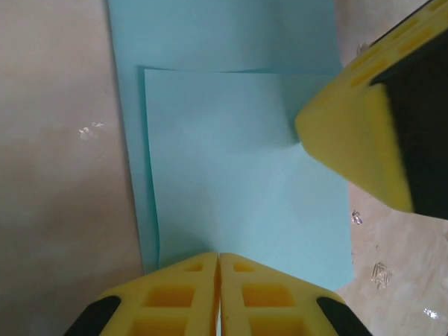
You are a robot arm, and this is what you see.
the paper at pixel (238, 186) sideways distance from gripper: right by 0.7 cm
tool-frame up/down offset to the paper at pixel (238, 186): up by 2.0 cm
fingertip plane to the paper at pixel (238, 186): 1.7 cm
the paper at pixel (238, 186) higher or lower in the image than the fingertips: higher
